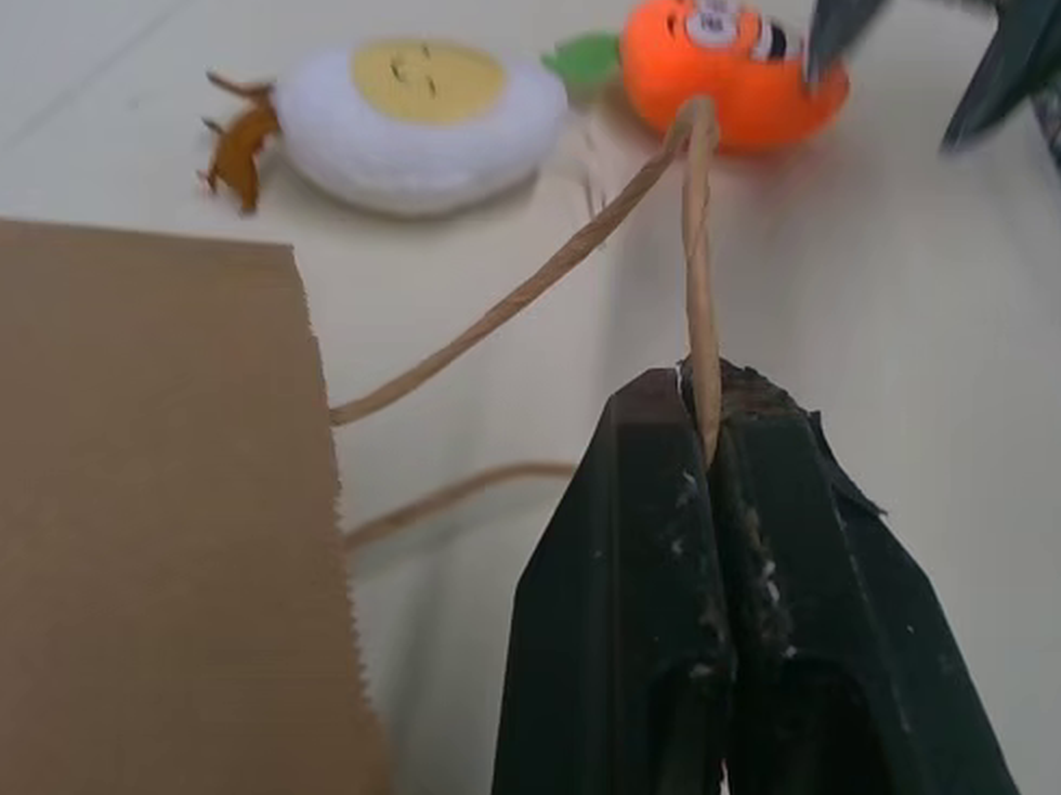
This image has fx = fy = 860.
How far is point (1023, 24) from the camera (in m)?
0.173
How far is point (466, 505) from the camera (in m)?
0.213
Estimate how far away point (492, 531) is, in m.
0.210
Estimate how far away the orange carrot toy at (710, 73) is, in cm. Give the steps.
True span: about 8.5 cm
Endpoints: (619, 47), (839, 111)
Apparent span = sqrt((839 - 619)^2 + (111 - 47)^2) = 229 px
Distance from the camera = focal length * true span / apparent span = 860 * 8.5 / 229 = 31.9 cm
